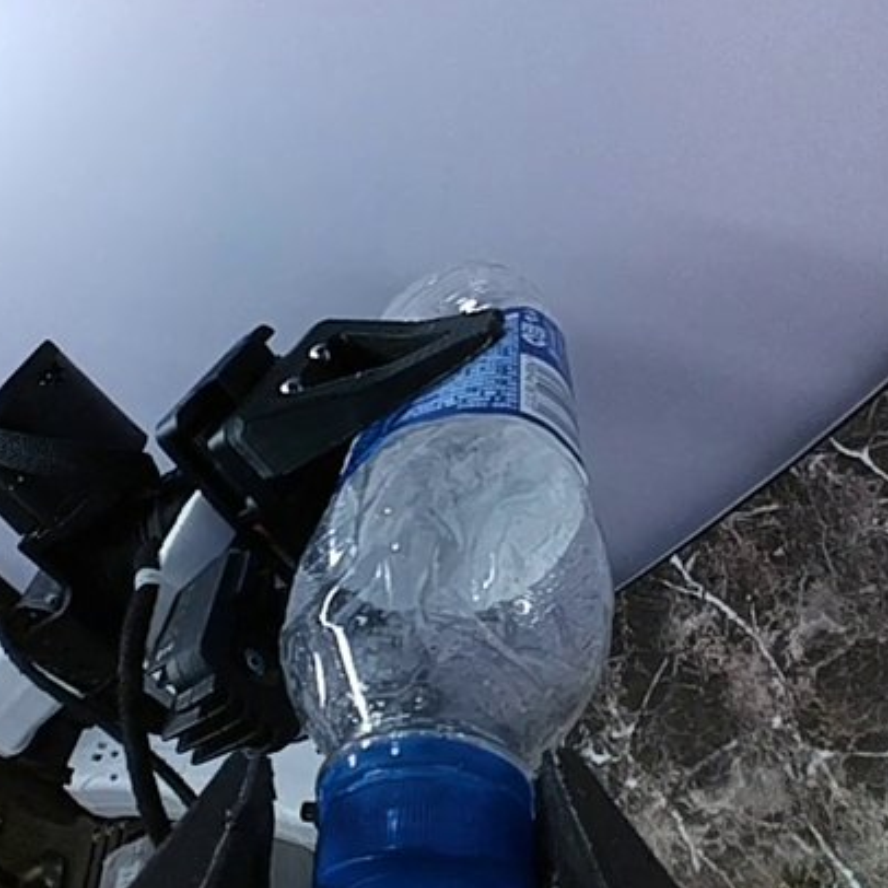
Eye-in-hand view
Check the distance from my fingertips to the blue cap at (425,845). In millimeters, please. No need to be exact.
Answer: 15mm
